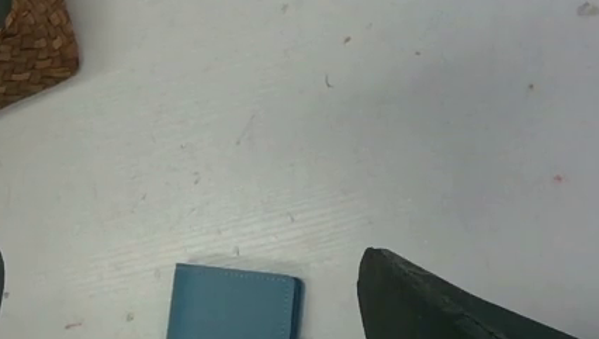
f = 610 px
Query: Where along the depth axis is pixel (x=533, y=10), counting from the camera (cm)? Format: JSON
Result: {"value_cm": 37.7}
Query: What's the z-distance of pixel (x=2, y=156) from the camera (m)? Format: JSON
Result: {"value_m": 0.409}
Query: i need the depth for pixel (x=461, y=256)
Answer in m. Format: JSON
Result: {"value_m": 0.357}
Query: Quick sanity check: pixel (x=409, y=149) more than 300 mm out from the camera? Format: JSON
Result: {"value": true}
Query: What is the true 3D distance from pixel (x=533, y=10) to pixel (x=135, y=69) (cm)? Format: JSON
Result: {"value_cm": 24.5}
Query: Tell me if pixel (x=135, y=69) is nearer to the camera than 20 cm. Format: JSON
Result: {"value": false}
